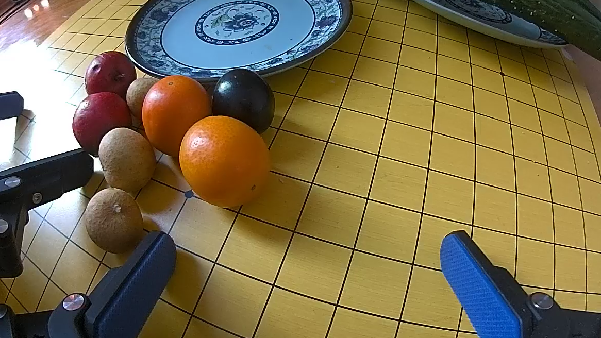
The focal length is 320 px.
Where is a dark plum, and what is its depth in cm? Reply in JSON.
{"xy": [244, 99], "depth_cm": 12.1}
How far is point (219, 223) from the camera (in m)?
0.118
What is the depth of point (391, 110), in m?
0.155
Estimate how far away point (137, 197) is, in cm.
12.3
